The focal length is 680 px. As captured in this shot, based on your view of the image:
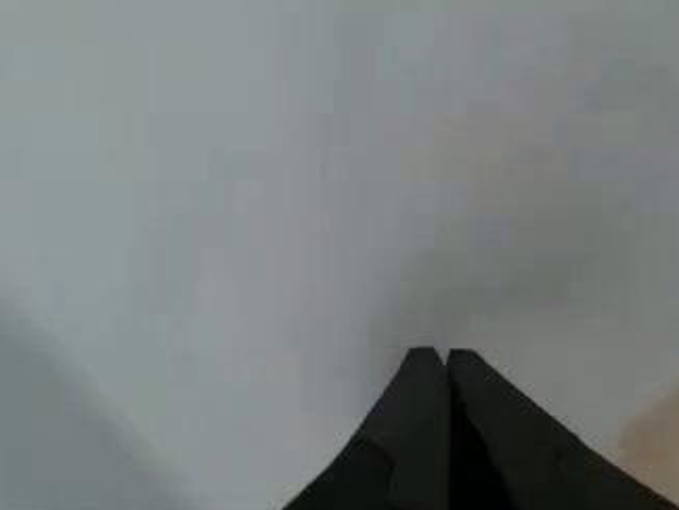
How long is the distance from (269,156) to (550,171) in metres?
0.061

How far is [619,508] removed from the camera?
2.26 inches

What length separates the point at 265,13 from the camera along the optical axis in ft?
0.489

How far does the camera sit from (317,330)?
0.153 m

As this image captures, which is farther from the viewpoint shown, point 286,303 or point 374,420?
point 286,303

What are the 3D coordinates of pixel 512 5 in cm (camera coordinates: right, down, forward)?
(3.3, -4.8, 12.8)

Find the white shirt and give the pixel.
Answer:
(428,332)

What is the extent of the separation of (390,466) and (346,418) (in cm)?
8.8

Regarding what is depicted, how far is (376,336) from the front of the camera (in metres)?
0.148

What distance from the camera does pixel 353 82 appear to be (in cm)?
14.3

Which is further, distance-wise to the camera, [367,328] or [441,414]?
[367,328]

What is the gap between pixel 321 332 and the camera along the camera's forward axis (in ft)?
0.502

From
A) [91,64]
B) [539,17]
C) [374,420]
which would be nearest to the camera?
[374,420]

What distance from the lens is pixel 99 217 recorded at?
174mm

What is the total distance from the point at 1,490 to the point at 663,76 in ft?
0.670

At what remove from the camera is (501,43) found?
0.130 m

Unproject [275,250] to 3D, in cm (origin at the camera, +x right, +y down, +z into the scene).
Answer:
(-1.4, -0.1, 15.5)

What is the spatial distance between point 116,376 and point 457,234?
0.323 feet
